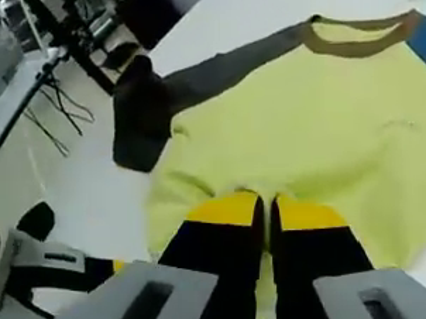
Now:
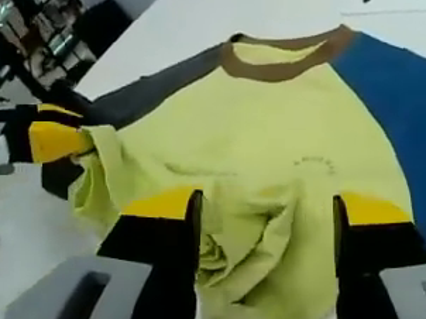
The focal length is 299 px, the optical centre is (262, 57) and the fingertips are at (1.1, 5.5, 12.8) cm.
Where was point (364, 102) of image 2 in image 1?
out of view
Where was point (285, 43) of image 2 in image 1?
[363, 23]
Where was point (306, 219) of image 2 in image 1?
[398, 171]
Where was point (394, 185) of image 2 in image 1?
out of view
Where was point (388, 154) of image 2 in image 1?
out of view
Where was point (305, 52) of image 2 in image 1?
[383, 32]
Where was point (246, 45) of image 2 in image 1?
[325, 25]
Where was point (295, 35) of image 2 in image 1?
[371, 18]
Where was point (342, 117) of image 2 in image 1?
[420, 88]
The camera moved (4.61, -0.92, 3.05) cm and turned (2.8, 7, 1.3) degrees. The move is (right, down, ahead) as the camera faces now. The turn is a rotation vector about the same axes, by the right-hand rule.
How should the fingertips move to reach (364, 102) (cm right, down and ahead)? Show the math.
In image 1: out of view, so can't triangulate
Estimated depth ≈ 20.3 cm
Right of the camera ≈ 7.3 cm
Down from the camera ≈ 3.2 cm
From the fingertips = (right, down, depth) − fingertips = (7.3, 3.2, 20.3) − (1.1, 5.5, 12.8) = (6.2, -2.3, 7.5) cm
Between the fingers? no
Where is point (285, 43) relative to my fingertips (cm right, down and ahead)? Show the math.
In image 1: (363, 23)
Lens distortion: too large to triangulate
Estimated depth ≈ 29.8 cm
Right of the camera = (x − centre x) × depth / focal length = (285 − 262) × 29.8 / 299 = 2.3 cm
Down from the camera = (y − centre y) × depth / focal length = (43 − 57) × 29.8 / 299 = -1.4 cm
From the fingertips = (right, down, depth) − fingertips = (2.3, -1.4, 29.8) − (1.1, 5.5, 12.8) = (1.2, -6.9, 17.0) cm
Between the fingers? no
